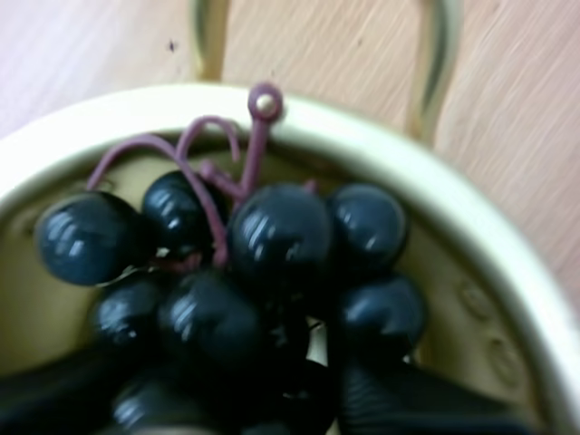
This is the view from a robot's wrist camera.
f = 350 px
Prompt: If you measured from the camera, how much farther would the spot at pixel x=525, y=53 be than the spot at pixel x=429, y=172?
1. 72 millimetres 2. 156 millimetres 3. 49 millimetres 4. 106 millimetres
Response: 1

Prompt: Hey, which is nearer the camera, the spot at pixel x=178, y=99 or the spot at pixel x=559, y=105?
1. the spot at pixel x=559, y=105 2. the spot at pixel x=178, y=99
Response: 2

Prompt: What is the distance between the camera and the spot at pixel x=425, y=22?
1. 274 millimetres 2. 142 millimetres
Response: 2

